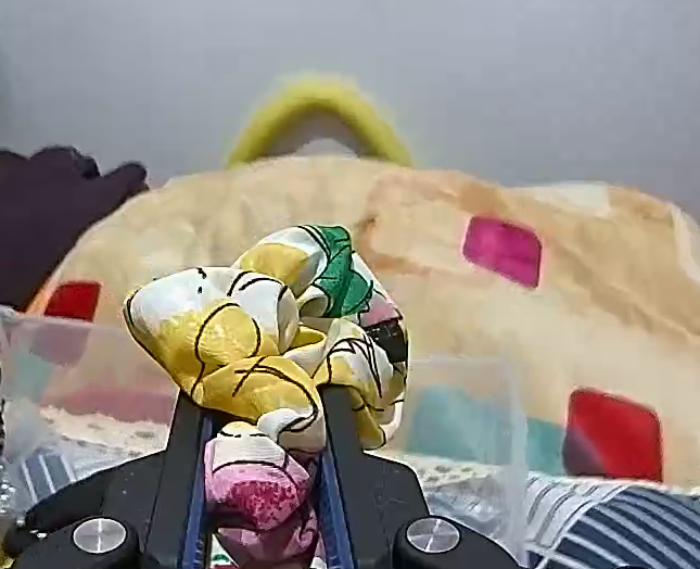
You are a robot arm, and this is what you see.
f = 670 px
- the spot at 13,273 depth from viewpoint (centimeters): 69
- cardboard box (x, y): no cardboard box visible
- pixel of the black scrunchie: no black scrunchie in view
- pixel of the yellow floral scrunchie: 275,330
